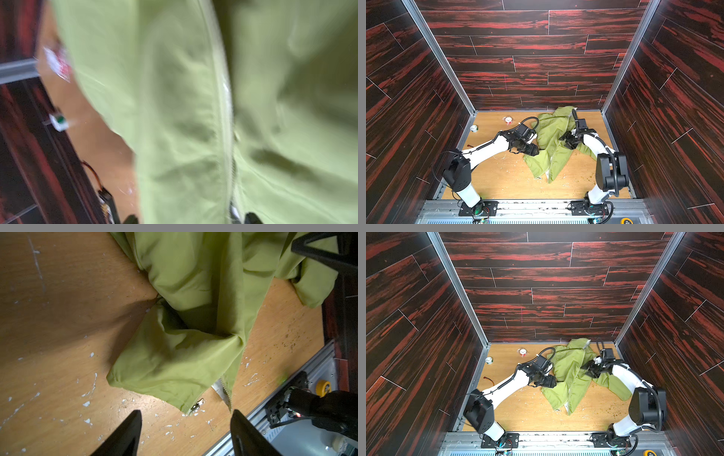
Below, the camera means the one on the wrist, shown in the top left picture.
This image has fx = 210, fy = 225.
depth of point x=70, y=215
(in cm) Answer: Approximately 75.6 centimeters.
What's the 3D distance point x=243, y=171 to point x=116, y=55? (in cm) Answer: Approximately 13.4 centimeters.
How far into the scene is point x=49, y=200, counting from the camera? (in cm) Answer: Approximately 73.3 centimeters.
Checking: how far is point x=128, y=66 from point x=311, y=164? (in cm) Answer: Approximately 14.6 centimeters.
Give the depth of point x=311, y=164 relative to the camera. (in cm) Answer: Approximately 12.6 centimeters.
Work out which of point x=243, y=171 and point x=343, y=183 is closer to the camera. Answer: Point x=343, y=183.
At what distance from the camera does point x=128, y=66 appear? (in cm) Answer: Approximately 16.7 centimeters.
